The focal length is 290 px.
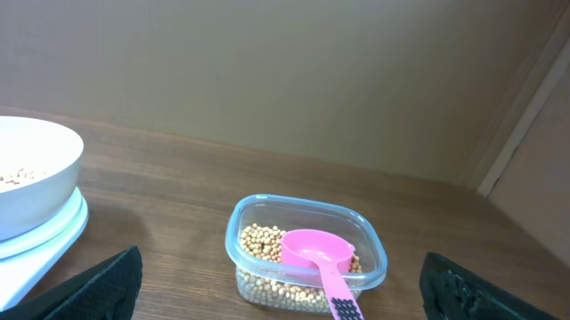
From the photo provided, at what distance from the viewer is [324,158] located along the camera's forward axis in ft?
2.15

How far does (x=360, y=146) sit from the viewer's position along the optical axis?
64.5 centimetres

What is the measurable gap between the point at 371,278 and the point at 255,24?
467mm

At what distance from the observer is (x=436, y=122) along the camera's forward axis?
0.63 m

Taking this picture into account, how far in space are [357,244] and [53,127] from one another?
375 millimetres

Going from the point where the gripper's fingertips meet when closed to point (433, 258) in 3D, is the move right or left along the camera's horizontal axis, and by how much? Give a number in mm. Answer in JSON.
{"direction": "right", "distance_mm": 47}

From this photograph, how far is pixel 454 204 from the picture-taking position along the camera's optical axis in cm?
59.9

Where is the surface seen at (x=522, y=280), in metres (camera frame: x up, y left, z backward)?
(-0.177, -0.350, -0.416)

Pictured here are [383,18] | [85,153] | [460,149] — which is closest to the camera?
[85,153]

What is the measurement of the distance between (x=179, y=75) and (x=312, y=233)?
0.42 m

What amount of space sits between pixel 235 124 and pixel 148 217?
29.2 cm

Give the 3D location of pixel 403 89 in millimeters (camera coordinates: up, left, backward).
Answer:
(145, -249, -593)

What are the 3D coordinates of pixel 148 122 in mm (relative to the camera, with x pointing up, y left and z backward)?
(78, 281, -605)

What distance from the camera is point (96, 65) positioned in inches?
21.75

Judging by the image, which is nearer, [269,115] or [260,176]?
[260,176]

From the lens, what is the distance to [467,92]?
60.0 centimetres

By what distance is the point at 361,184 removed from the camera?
0.59 meters

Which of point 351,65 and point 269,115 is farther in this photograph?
point 269,115

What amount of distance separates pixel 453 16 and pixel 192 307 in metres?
0.64

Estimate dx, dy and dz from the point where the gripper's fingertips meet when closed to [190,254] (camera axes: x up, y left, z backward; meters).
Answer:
(-0.076, 0.107, -0.240)

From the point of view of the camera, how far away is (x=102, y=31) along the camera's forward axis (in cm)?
52.7

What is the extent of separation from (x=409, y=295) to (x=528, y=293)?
7.58 inches

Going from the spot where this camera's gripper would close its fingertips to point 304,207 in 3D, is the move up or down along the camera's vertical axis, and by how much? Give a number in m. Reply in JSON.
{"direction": "down", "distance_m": 0.023}

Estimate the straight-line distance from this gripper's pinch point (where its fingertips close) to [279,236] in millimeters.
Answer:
253

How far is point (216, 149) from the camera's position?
59.5 cm

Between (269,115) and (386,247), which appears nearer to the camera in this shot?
(386,247)

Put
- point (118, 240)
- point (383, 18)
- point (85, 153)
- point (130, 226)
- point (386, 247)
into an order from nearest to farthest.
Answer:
point (118, 240)
point (130, 226)
point (386, 247)
point (85, 153)
point (383, 18)
